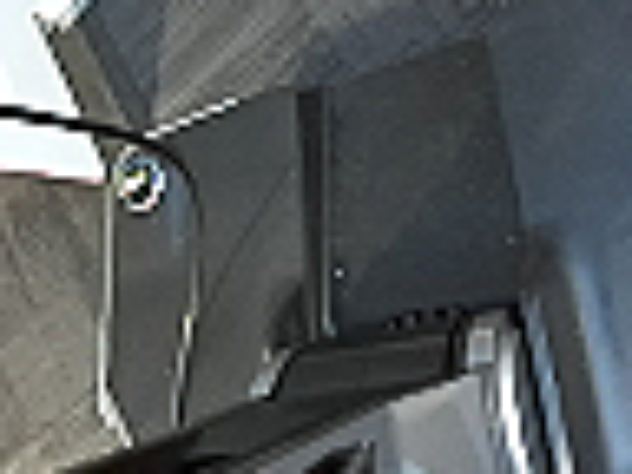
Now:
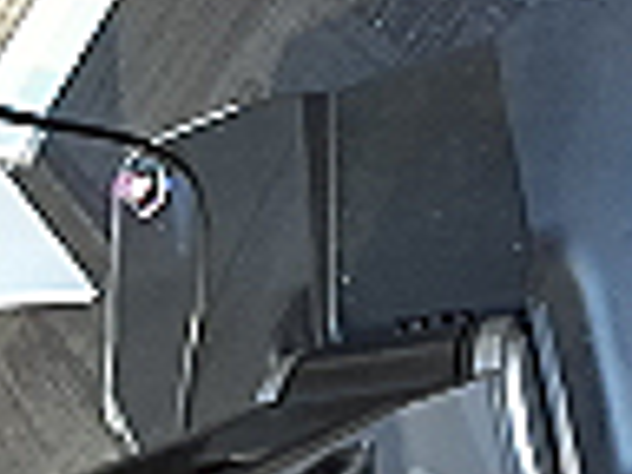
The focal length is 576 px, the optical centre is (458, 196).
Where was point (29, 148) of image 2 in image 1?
[71, 11]
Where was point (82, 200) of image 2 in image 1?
[111, 79]
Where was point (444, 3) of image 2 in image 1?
out of view
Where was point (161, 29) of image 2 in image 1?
out of view
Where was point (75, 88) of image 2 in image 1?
out of view
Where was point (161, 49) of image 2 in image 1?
out of view
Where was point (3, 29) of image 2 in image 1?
out of view
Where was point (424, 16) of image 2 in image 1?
out of view
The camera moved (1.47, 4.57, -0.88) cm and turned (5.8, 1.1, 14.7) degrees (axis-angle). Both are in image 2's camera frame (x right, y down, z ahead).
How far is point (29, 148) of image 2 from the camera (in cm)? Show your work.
Same point in image 1: (71, 11)
Lens distortion: small
Corrected for the turn = (71, 11) rotated by (-5.8, -1.1, -14.7) degrees = (35, 175)
Shift in y = 175 - 148 = 27 px
Pixels from centre = 175 - 196 = -21 px
Depth = (focal length * move down - pixels from centre * move ahead) / shift = (576 * 4.57 - (-21) * (-0.88)) / 27 = (2632.32 - 18.48) / 27 = 2613.84 / 27 = 96.8 cm
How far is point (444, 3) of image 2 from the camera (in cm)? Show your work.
Same point in image 1: out of view, so can't triangulate
Estimated depth ~ 77.5 cm
